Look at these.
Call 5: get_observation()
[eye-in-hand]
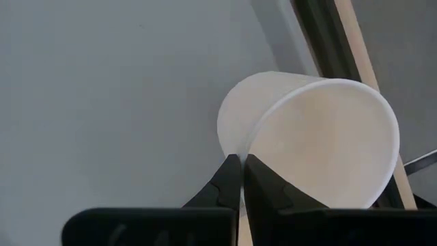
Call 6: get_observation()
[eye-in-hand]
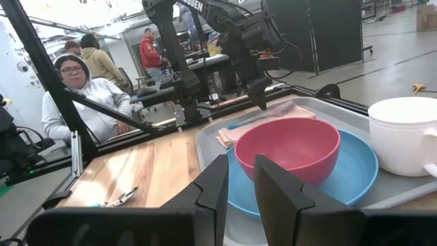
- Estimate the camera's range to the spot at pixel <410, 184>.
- 29.5 centimeters.
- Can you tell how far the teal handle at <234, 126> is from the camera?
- 64.1 centimeters.
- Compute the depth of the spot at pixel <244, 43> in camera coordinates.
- 51.8 centimeters.
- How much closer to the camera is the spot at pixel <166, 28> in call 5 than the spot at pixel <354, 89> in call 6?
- 267.6 centimeters.
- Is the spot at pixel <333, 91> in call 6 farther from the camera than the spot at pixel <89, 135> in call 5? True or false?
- True.
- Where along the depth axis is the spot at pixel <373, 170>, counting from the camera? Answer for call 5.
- 13.0 centimeters.
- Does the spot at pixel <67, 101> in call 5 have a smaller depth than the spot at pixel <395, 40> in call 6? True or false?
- True.
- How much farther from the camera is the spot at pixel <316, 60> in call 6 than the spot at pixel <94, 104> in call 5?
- 347.5 centimeters.
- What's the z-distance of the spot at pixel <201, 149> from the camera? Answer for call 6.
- 53.6 centimeters.
